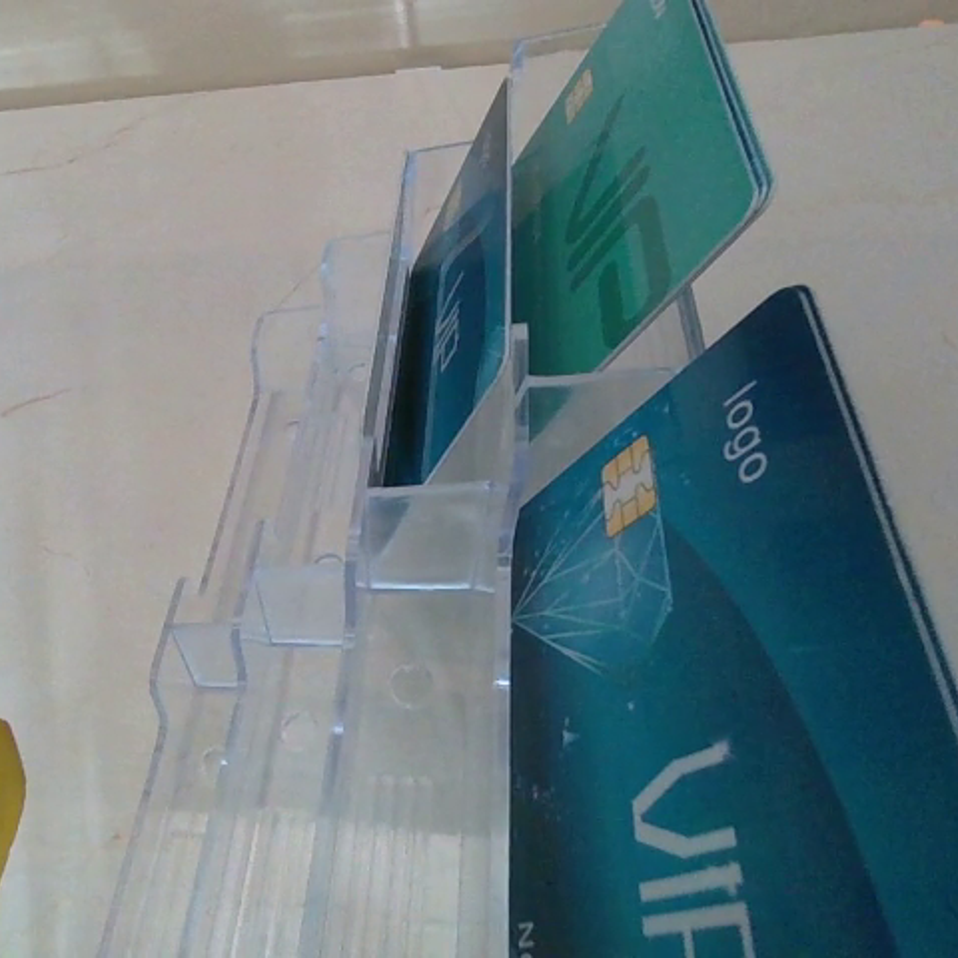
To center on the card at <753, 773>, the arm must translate right.
